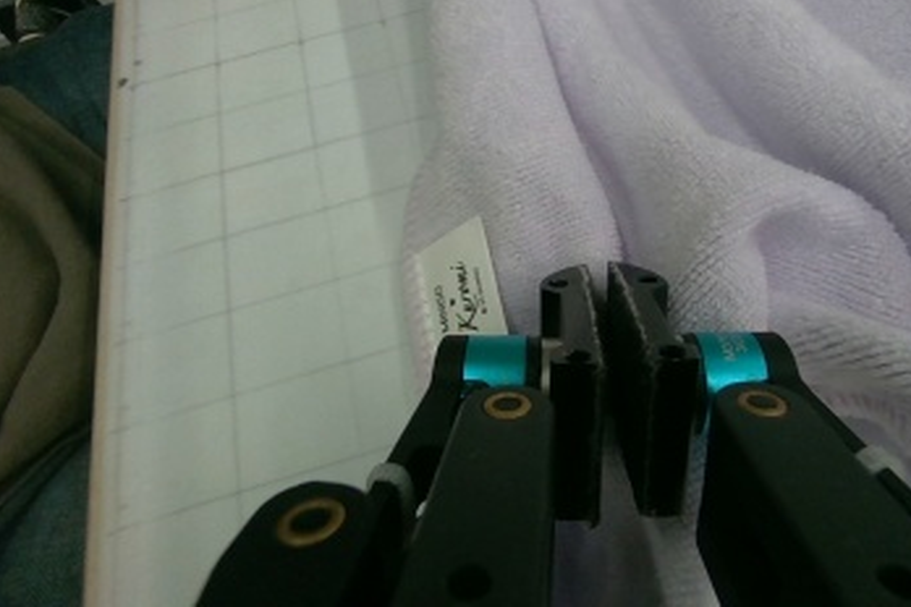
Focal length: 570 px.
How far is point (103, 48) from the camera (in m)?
0.301
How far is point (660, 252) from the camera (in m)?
0.101
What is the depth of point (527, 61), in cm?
14.2
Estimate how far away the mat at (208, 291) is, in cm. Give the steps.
Real size ≈ 6.8 cm
Opposite edges: (104, 288), (400, 297)
Size in the image = √((400 − 104)² + (297 − 288)²) = 296 px
Distance = focal length × real size / size in the image = 570 × 6.8 / 296 = 13.1 cm
